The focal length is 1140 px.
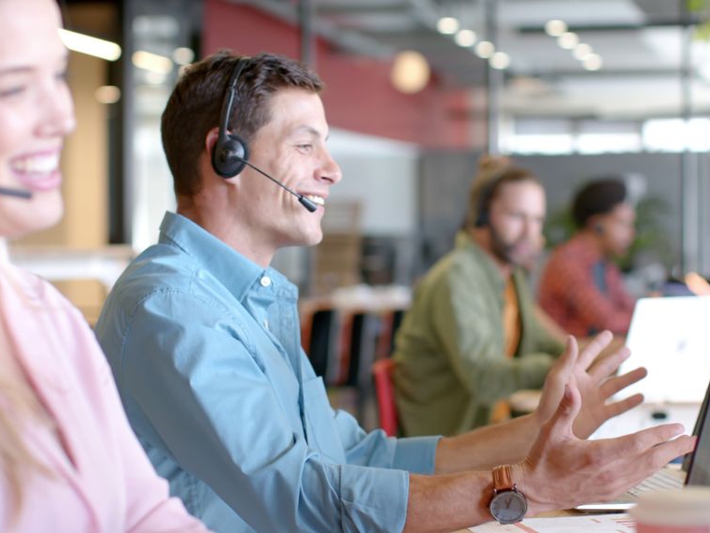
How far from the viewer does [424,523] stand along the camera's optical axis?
1602mm

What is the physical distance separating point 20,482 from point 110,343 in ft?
2.37

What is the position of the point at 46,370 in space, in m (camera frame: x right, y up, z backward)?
(-0.29, -0.10, -1.09)

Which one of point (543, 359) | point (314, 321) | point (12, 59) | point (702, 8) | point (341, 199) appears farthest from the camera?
point (341, 199)

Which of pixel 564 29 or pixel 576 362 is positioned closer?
pixel 576 362

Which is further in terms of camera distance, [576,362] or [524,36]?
[524,36]

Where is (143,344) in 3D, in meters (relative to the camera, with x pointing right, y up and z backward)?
(-0.31, -0.11, -1.67)

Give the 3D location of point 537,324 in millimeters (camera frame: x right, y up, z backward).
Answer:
(690, -221, -4299)

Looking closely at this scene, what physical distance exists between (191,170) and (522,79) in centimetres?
687

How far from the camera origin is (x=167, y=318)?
167 centimetres

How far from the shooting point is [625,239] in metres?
5.63

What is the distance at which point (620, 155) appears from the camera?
26.2 feet

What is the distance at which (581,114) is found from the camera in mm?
8208

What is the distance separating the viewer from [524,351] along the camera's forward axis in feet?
13.6

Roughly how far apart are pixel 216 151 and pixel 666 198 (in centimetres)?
657

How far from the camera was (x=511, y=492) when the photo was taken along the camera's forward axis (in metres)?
1.55

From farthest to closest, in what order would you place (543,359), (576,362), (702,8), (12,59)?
(702,8), (543,359), (576,362), (12,59)

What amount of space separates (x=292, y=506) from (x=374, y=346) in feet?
20.3

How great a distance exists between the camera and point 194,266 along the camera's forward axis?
6.09ft

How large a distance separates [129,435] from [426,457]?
3.31 ft

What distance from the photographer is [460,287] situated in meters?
3.69

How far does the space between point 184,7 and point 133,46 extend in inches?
21.1

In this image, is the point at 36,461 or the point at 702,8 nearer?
the point at 36,461
